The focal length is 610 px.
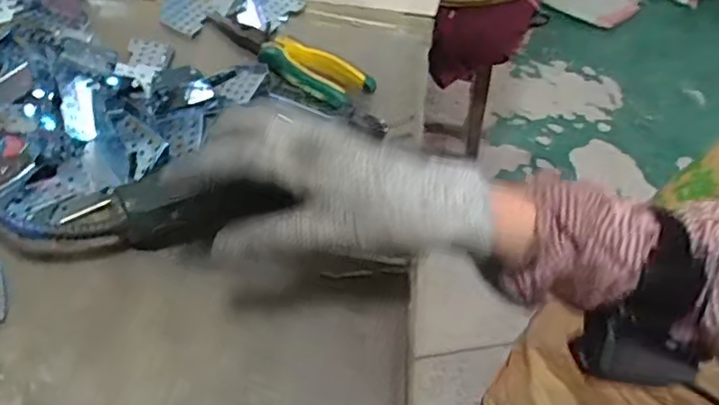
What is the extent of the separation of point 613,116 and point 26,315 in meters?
1.80

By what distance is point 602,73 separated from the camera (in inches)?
77.67

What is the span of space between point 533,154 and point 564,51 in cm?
46.6

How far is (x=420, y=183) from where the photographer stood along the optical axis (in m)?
0.36

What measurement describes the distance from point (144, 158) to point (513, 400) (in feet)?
2.95

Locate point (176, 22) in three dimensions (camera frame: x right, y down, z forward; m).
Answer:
(-0.186, -0.182, 0.597)

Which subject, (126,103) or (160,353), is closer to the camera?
(160,353)

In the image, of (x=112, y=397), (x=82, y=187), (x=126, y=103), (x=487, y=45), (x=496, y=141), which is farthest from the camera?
(x=496, y=141)

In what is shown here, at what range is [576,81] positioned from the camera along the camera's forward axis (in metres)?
1.95

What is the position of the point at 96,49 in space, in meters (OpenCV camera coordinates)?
(-0.230, -0.135, 0.503)

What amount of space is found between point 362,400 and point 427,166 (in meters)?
0.14

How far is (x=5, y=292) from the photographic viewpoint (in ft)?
1.14

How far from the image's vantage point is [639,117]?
1.89m

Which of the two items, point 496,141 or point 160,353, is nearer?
point 160,353

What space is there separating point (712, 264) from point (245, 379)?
273mm

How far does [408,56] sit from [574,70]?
1.49 m

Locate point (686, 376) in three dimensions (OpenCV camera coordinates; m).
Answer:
(0.195, 0.108, 0.424)

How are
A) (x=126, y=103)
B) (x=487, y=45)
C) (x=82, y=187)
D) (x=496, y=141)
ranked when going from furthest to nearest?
(x=496, y=141) → (x=487, y=45) → (x=126, y=103) → (x=82, y=187)

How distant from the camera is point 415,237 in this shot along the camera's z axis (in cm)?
34.9

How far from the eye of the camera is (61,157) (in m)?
0.43

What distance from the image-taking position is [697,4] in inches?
92.06

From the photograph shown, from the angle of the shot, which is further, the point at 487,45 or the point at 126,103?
the point at 487,45

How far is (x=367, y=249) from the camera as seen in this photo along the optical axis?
0.34 metres
